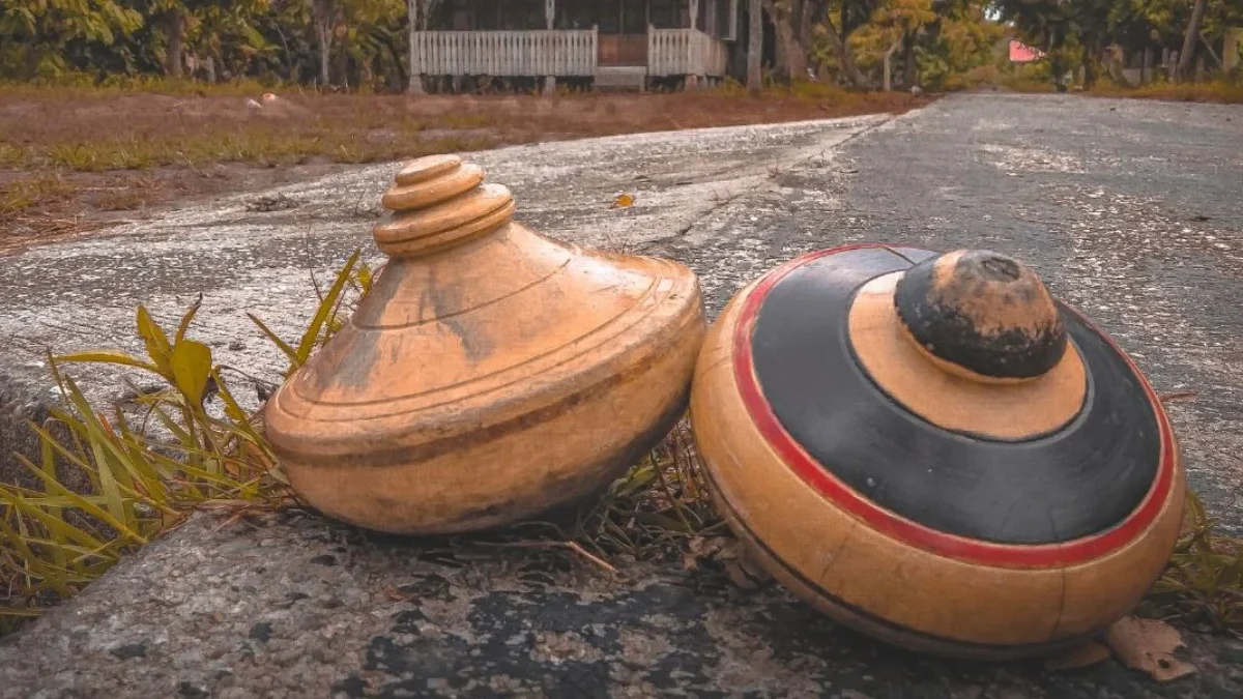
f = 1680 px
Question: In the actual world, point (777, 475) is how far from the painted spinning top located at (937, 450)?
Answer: Straight line: 3.2 cm.

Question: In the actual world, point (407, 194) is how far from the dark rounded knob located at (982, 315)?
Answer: Straight line: 13.0 cm.

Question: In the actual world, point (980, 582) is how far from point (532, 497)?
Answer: Straight line: 9.8 cm.

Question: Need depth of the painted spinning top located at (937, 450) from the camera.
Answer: About 32.5 cm.

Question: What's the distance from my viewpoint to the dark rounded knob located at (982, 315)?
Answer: Depth: 32.9 cm.

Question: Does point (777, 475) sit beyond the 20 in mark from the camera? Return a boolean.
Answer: false

